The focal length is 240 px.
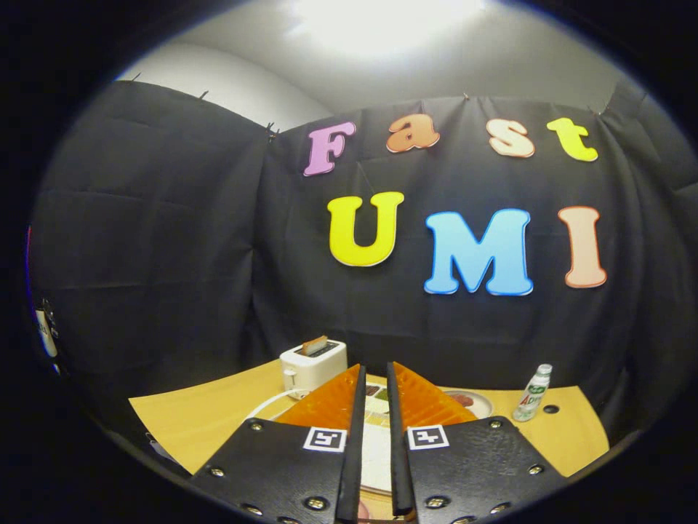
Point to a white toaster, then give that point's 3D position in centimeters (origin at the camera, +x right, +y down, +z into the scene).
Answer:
(313, 364), at (-10.1, 30.3, 56.7)

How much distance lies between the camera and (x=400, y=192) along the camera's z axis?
0.87 meters

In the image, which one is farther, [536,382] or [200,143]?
[200,143]

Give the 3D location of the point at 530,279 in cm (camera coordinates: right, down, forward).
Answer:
(56.6, 5.6, 59.0)

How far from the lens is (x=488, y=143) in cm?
71.2

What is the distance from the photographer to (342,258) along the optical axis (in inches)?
36.87

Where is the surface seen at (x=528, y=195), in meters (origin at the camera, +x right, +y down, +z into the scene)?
(0.607, -0.276, 0.619)

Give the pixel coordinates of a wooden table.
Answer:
(195, 426)

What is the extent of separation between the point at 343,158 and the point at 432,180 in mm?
449

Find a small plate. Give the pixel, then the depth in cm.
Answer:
(470,401), 49.6 cm

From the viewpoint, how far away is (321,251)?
3.255ft

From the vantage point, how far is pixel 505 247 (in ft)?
2.12

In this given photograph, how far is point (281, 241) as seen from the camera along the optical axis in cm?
107.0

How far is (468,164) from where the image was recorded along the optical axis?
74.7 centimetres

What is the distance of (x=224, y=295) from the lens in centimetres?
103.1

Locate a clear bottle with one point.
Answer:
[533,393]

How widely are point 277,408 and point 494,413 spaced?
59.4cm

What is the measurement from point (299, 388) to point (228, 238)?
863 millimetres

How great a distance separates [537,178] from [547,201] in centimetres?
11.1

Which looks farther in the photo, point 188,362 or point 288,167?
point 288,167

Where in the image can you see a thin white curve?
[267,403]
